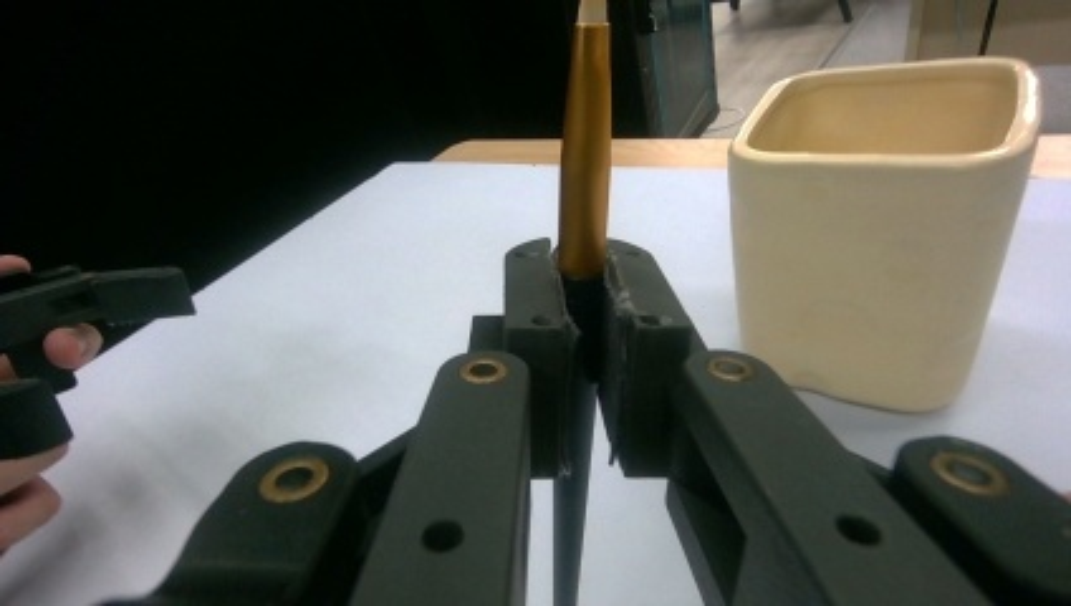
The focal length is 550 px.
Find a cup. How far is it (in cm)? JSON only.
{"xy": [890, 210], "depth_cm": 16.3}
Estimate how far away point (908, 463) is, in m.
0.06
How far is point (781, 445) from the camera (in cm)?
6.1
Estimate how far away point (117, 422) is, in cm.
37.1
